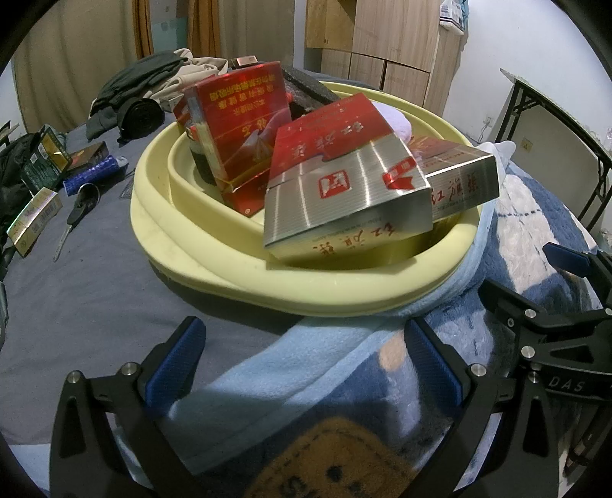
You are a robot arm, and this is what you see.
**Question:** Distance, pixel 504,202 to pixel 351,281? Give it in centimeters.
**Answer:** My estimate is 17.4 cm.

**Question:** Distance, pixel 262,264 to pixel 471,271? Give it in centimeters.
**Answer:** My estimate is 9.5 cm.

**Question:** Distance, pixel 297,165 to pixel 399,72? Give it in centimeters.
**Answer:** My estimate is 165.4 cm.

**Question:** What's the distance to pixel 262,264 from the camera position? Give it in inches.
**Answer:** Somewhere near 3.2 in.

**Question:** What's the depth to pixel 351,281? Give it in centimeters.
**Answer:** About 7.5 cm.

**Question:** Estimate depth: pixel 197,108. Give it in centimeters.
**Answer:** Depth: 8.8 cm.

